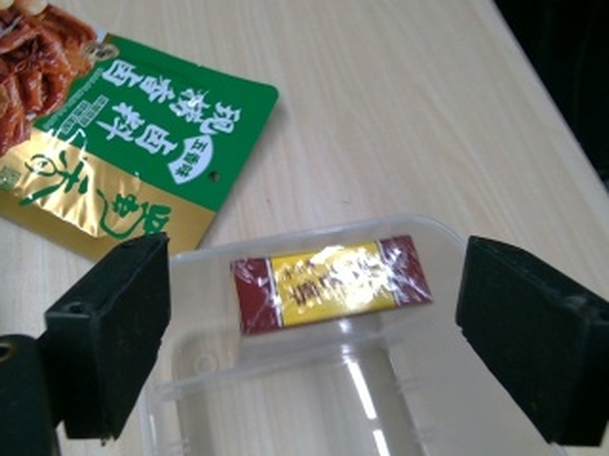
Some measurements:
Q1. need width of the small red-and-yellow foil-wrapped bar located at (332, 284)
(in inches)
A1. Width-wise, the small red-and-yellow foil-wrapped bar located at (332, 284) comes in at 0.8 inches.

Q2. Along whichever side is longest, how long is the small red-and-yellow foil-wrapped bar located at (332, 284) (inches)?
A2. Physically, the small red-and-yellow foil-wrapped bar located at (332, 284) is about 2.2 inches in length.

Q3. What's the 3D distance the small red-and-yellow foil-wrapped bar located at (332, 284) to the shallow container located at (444, 261) (inches)?
A3. distance from the small red-and-yellow foil-wrapped bar located at (332, 284) to the shallow container located at (444, 261) is roughly 3.3 inches

Q4. Camera-to-small red-and-yellow foil-wrapped bar located at (332, 284) range (inches)?
A4. The range from the camera to the small red-and-yellow foil-wrapped bar located at (332, 284) is 4.8 inches.

Q5. What's the z-distance of the shallow container located at (444, 261) from the camera (inches)?
A5. The camera sees the shallow container located at (444, 261) at a depth of 7.2 inches.

